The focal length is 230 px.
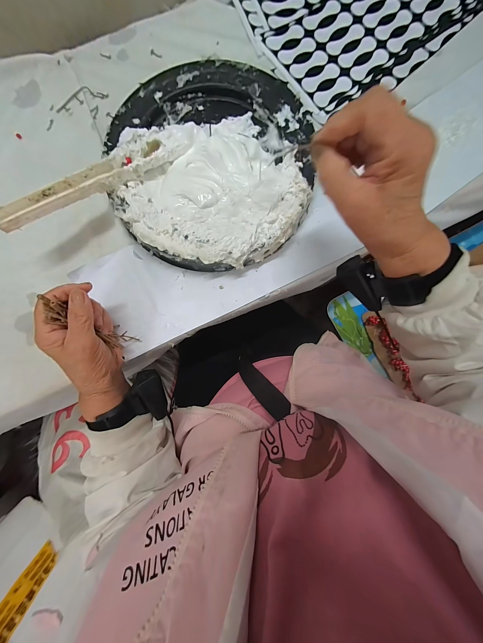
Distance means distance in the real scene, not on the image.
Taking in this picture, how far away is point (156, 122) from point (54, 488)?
2.626ft

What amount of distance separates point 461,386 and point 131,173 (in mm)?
424

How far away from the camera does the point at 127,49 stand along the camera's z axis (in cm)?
35.9

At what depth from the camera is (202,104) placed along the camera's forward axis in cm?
31.8

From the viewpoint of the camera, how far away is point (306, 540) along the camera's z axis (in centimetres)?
14.0

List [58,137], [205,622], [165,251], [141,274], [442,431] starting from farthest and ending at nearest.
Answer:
1. [58,137]
2. [141,274]
3. [165,251]
4. [442,431]
5. [205,622]

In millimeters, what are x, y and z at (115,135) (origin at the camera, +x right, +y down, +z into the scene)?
(-167, -247, 300)

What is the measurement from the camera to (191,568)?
14.5 cm

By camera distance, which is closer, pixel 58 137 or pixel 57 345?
pixel 57 345

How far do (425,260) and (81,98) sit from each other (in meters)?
0.52

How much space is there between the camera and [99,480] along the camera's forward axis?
0.870ft

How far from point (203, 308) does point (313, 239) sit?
0.595 ft

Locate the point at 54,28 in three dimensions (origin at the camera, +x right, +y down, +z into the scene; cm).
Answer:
(-29.0, -45.5, 35.0)

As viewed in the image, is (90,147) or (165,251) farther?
(90,147)

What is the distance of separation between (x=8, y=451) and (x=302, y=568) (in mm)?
1302

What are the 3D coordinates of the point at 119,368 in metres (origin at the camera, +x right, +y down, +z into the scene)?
(-0.157, 0.061, 0.289)

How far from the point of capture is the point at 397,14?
14.55 inches

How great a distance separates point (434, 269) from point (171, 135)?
1.091 feet

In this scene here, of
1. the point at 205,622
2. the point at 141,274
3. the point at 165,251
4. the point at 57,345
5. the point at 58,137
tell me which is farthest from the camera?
the point at 58,137

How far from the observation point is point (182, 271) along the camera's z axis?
12.51 inches

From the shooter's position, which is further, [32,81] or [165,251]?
[32,81]

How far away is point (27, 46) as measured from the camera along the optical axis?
1.174 feet

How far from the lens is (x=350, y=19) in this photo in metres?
0.37
